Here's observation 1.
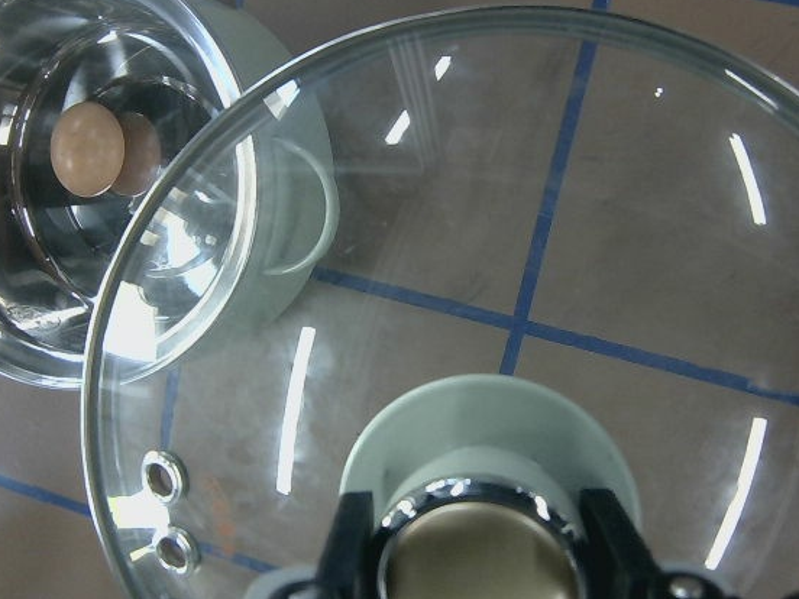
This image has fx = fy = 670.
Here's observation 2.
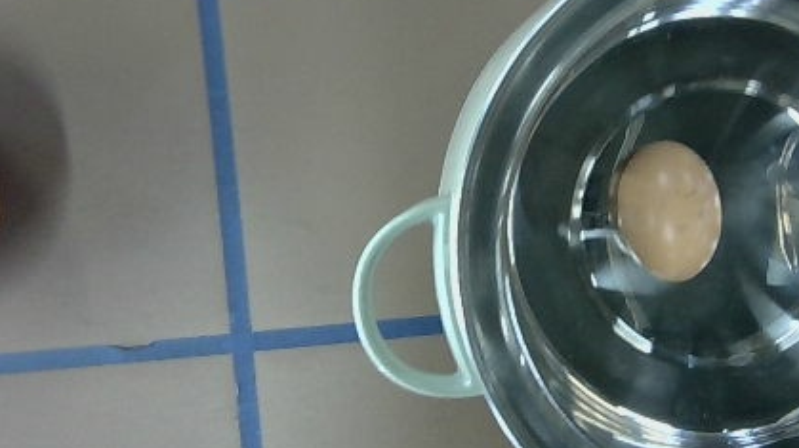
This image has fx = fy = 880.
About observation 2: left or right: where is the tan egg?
Right.

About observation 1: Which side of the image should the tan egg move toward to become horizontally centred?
Right.

